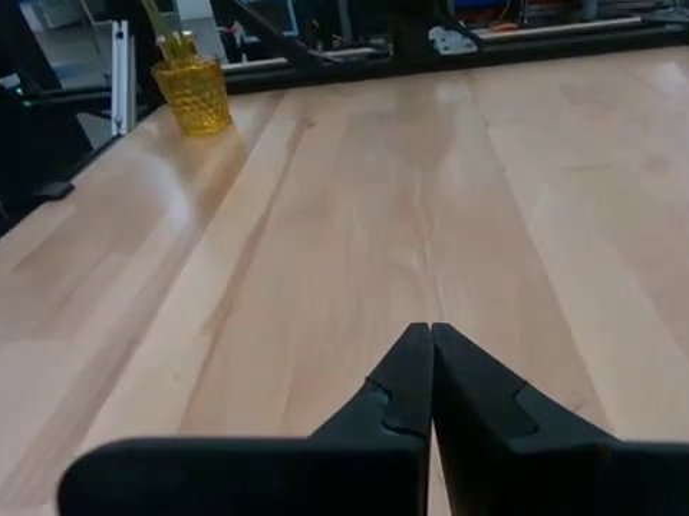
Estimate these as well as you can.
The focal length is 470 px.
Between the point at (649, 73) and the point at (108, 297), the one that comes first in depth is the point at (108, 297).
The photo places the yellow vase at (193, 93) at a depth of fifty-three centimetres.
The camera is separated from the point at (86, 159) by fifty-four centimetres.
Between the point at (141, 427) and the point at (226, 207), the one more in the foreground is the point at (141, 427).
